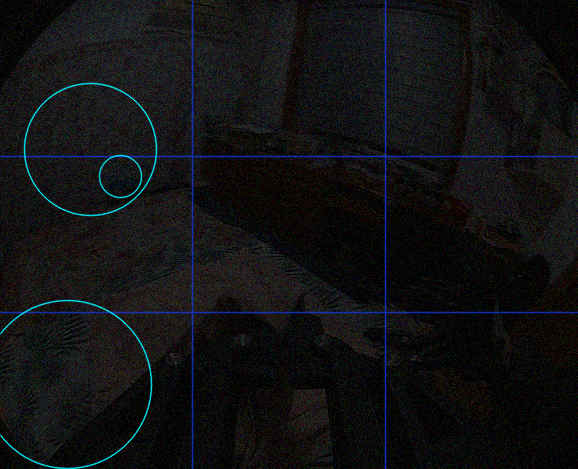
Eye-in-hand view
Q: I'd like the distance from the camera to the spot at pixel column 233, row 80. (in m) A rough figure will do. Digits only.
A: 1.9
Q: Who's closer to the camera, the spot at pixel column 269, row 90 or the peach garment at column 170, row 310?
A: peach garment at column 170, row 310
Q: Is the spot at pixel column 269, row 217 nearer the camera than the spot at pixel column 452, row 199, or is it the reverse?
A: spot at pixel column 452, row 199
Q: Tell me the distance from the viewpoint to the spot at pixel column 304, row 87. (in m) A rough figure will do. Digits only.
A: 1.6
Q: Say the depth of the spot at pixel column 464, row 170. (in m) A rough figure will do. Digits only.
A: 1.0
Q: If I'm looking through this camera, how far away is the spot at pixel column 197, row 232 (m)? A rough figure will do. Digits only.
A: 1.0
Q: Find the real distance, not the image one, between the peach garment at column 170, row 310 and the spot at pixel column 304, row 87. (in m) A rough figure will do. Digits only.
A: 2.0
